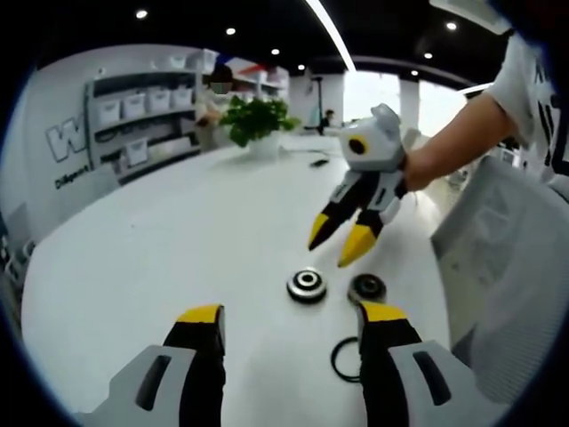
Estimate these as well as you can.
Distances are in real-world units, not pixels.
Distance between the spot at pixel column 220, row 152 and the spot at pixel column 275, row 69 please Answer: 4042 millimeters
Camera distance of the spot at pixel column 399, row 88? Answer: 3413 millimeters
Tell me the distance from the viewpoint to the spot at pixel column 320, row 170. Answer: 620 millimeters
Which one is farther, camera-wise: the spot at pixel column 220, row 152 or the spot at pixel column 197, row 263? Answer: The spot at pixel column 220, row 152
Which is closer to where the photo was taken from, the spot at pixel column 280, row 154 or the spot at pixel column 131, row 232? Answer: The spot at pixel column 131, row 232
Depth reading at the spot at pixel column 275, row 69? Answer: 3561 millimeters
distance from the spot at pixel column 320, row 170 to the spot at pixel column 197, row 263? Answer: 501 millimeters
